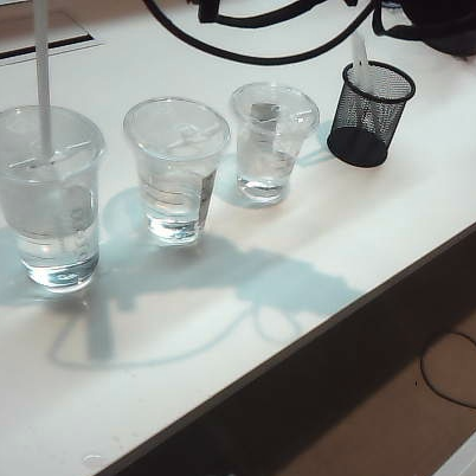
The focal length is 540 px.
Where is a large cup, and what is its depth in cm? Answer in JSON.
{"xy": [46, 195], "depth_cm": 40.6}
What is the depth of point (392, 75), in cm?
68.1
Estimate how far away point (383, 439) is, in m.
1.225
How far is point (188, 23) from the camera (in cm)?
87.2
